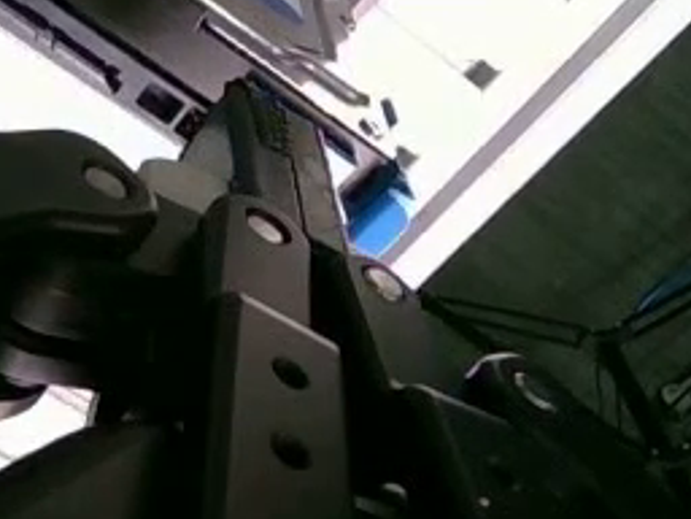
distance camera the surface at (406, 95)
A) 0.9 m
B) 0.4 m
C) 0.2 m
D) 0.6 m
B) 0.4 m
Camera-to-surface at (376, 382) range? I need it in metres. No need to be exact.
0.1 m
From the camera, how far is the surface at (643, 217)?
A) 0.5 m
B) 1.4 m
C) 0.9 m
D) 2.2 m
B) 1.4 m
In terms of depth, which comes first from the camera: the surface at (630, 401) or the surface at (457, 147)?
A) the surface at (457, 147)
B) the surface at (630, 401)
A) the surface at (457, 147)
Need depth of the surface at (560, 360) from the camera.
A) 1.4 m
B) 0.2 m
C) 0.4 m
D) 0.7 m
A) 1.4 m
